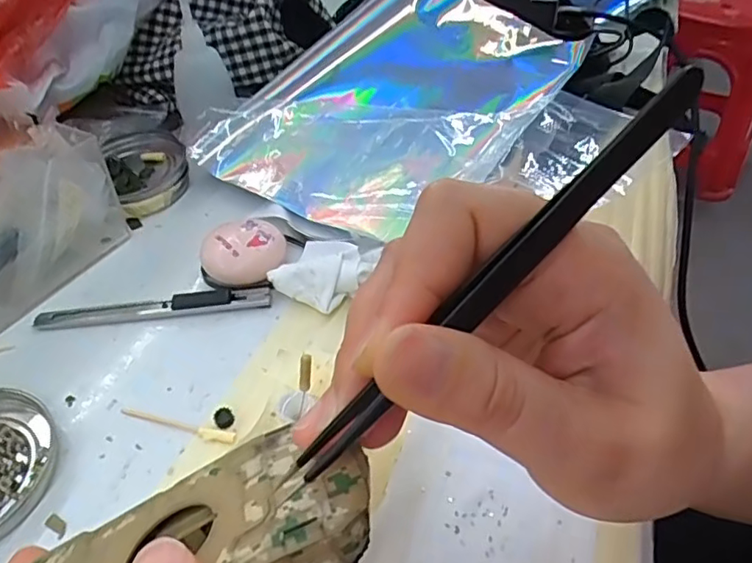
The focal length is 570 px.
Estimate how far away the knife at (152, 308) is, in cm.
31.7
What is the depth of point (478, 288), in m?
0.125
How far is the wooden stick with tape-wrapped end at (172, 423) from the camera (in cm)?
26.8
